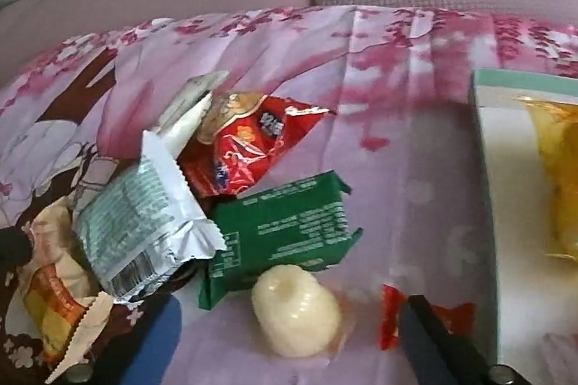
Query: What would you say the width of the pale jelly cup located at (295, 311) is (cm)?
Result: 3.4 centimeters
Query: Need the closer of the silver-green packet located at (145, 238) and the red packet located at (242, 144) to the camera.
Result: the silver-green packet
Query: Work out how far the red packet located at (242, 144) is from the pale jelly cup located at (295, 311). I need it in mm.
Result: 91 millimeters
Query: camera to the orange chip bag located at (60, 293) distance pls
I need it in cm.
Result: 15.8 centimeters
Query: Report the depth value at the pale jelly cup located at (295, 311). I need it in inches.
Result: 5.6 inches
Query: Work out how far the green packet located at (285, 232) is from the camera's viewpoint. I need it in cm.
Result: 17.2 centimeters
